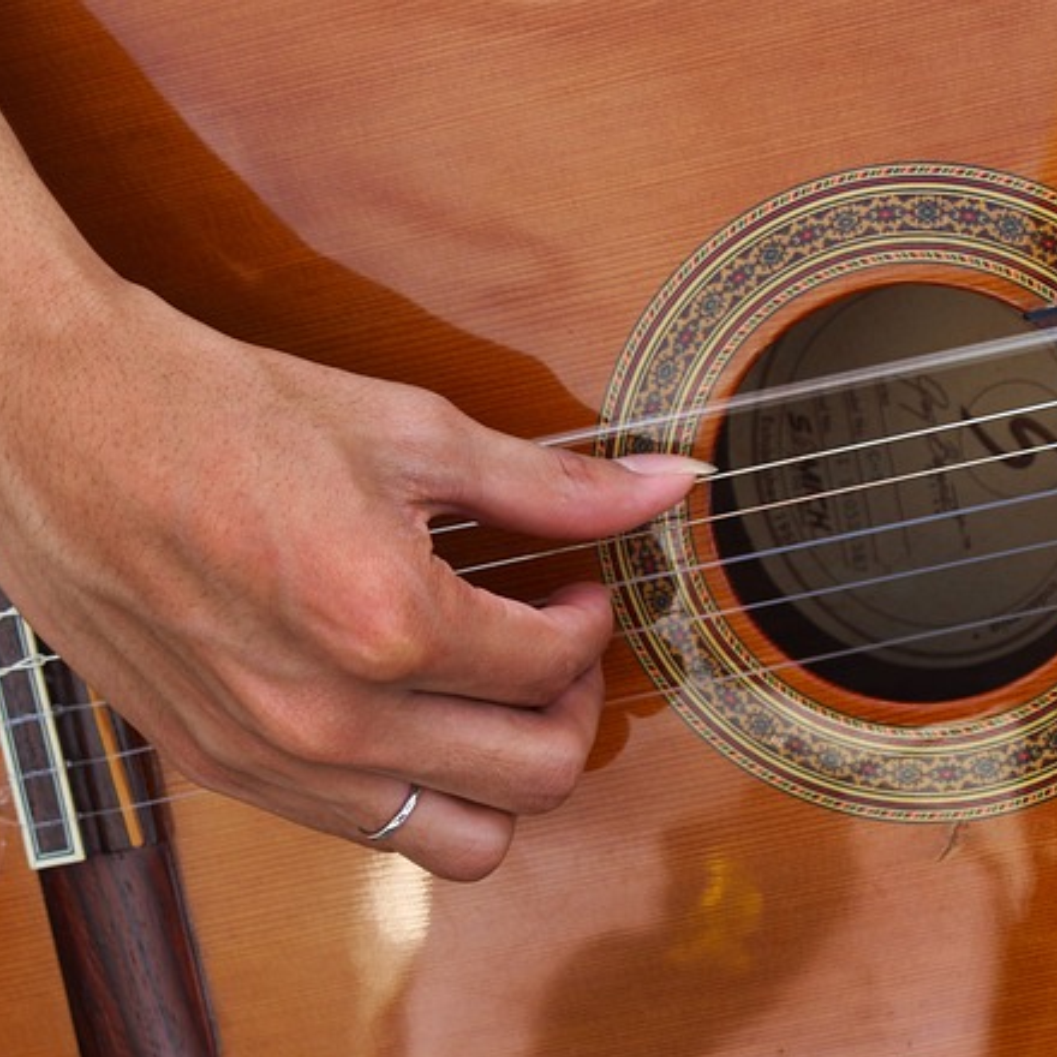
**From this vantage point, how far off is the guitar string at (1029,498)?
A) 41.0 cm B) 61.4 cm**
A

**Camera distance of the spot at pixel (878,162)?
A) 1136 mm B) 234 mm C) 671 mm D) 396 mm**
D

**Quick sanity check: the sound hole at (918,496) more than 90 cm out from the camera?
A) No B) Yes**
A

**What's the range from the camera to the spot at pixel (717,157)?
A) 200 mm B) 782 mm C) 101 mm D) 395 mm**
D

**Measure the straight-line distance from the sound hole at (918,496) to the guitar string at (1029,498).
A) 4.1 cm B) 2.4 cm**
B

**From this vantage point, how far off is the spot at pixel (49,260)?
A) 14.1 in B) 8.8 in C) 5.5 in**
A

